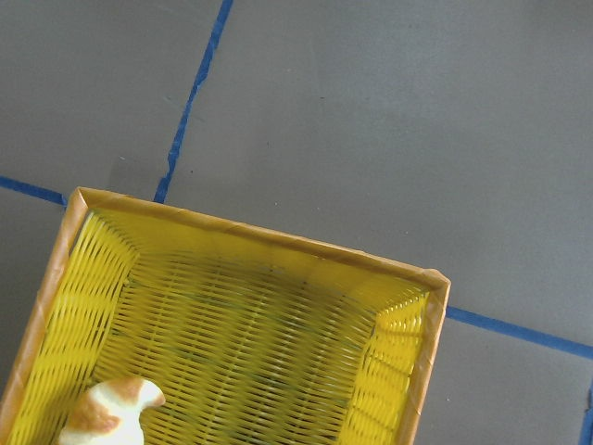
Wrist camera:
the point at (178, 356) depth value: 14 inches
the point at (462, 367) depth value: 14 inches
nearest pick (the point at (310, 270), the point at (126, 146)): The point at (310, 270)
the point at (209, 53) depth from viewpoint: 16 inches
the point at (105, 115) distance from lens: 16 inches
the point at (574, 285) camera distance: 14 inches
